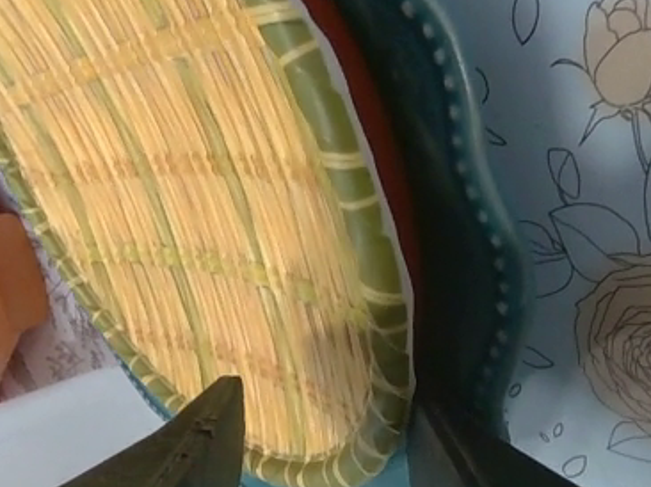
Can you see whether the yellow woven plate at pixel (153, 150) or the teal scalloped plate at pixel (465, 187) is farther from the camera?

yellow woven plate

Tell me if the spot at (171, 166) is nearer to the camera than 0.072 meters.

no

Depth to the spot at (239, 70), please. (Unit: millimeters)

125

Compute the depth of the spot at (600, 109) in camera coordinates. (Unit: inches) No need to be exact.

5

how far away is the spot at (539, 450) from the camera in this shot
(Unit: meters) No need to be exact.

0.16

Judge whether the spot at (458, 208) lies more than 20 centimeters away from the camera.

no

